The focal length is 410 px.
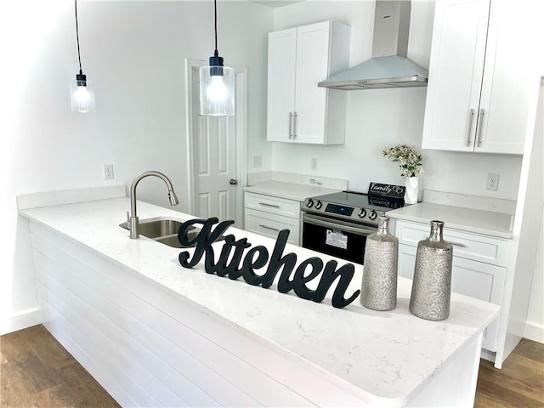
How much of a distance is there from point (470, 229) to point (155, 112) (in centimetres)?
259

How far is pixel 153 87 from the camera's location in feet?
11.4

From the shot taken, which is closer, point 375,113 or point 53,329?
point 53,329

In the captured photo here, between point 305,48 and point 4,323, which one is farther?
point 305,48

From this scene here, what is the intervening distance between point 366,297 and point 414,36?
2.72 meters

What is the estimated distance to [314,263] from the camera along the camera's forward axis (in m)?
1.39

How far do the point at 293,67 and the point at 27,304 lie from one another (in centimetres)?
298

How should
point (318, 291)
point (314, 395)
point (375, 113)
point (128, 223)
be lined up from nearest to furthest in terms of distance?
point (314, 395) → point (318, 291) → point (128, 223) → point (375, 113)

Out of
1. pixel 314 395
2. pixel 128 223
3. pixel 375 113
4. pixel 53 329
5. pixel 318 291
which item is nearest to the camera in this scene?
pixel 314 395

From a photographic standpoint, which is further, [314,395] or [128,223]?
[128,223]

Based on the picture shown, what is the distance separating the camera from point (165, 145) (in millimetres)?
3631

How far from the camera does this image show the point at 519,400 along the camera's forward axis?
7.67 feet

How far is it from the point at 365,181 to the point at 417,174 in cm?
65

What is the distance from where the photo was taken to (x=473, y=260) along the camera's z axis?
263 centimetres

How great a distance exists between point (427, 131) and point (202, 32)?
84.1 inches

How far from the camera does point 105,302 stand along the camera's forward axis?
2.15m

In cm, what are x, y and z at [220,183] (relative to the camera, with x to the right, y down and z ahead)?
(-52, -21, 419)

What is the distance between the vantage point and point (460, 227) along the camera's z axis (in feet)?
8.67

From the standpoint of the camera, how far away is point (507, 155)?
2.96 meters

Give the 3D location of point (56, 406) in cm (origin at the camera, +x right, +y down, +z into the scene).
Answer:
(-115, 108, 221)

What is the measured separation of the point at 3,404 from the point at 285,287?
1.85 meters

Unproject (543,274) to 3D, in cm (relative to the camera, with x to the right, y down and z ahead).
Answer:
(194, 51, 296)

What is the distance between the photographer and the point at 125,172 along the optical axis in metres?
3.40
